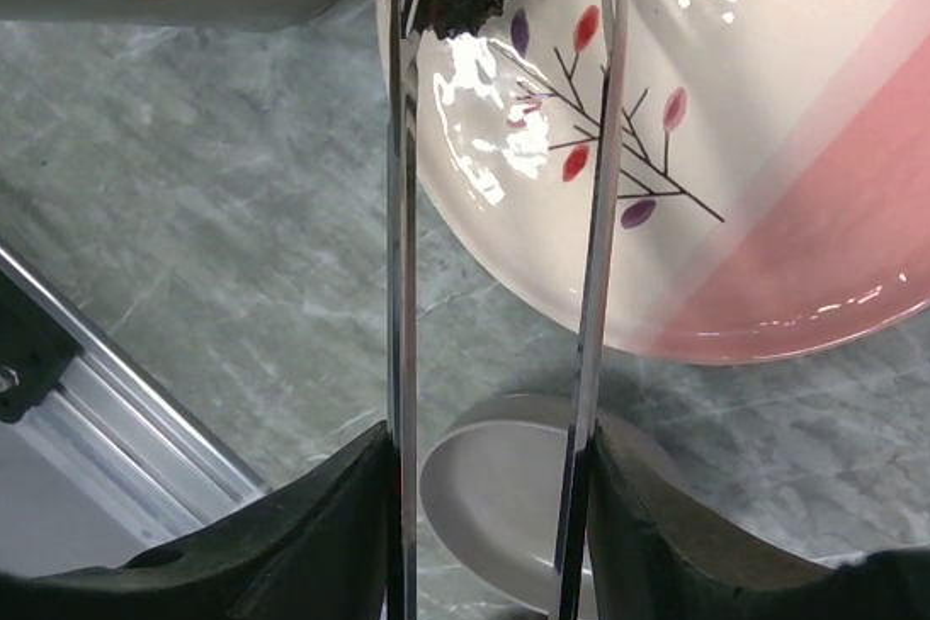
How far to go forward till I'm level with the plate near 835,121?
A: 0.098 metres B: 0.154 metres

A: 0.098 metres

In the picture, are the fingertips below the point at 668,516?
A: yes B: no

B: no

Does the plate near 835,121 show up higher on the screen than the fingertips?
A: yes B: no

A: yes

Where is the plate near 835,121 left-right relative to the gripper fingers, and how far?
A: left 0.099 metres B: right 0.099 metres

B: right 0.099 metres

